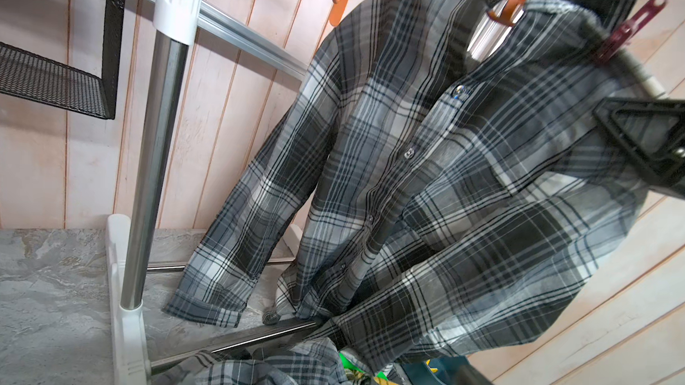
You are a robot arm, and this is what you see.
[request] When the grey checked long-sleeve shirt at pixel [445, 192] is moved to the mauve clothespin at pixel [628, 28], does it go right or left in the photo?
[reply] Right.
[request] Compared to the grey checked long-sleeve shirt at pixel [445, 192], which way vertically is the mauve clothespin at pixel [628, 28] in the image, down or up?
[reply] Up.
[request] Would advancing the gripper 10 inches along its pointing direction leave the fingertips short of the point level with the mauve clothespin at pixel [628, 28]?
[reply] No.
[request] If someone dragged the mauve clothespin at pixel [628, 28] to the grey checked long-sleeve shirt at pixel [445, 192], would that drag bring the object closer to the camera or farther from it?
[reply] Farther.
